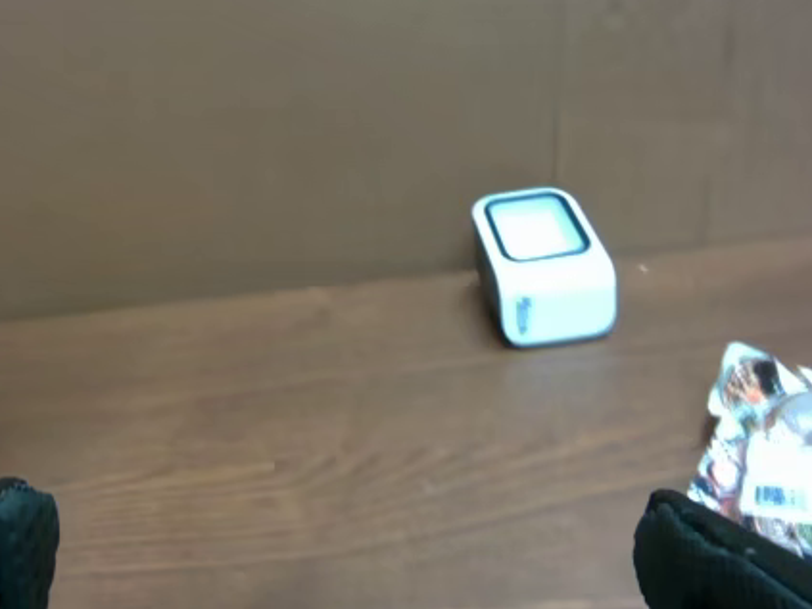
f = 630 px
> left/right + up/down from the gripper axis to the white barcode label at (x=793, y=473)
The in-plane displacement from the gripper axis to the white barcode label at (x=793, y=473) amounts to 23.2 cm right and 14.8 cm down.
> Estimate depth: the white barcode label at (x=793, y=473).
From the look of it, the white barcode label at (x=793, y=473) is 31.5 cm from the camera.
